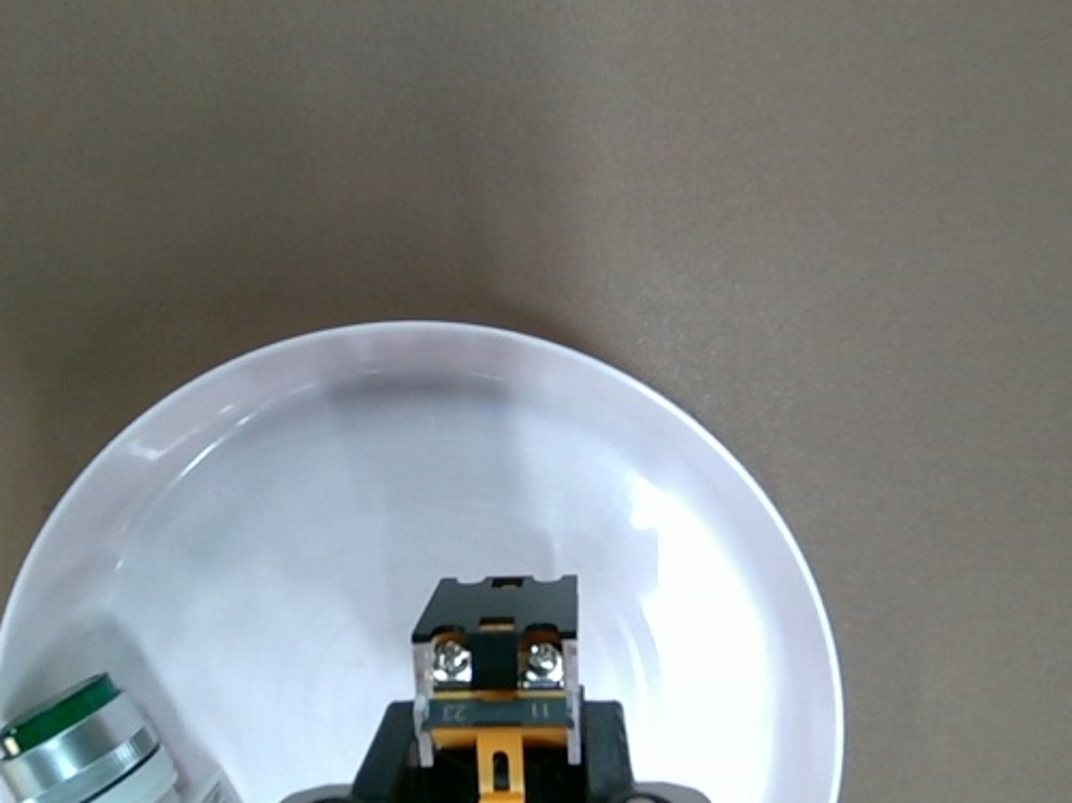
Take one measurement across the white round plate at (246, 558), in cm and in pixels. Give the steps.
True size ≈ 16.9 cm
Edge pixels: (26, 563), (812, 584)
Apparent size = √((812 − 26)² + (584 − 563)²) = 786 px
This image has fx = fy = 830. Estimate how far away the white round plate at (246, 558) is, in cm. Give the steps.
Distance from the camera = focal length × true size ÷ apparent size = 830 × 16.9 ÷ 786 = 17.8 cm
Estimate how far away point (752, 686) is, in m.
0.193
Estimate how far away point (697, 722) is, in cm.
19.5
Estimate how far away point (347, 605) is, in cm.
19.1
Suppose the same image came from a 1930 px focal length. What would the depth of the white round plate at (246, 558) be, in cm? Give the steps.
Distance from the camera = focal length × true size ÷ apparent size = 1930 × 16.9 ÷ 786 = 41.5 cm
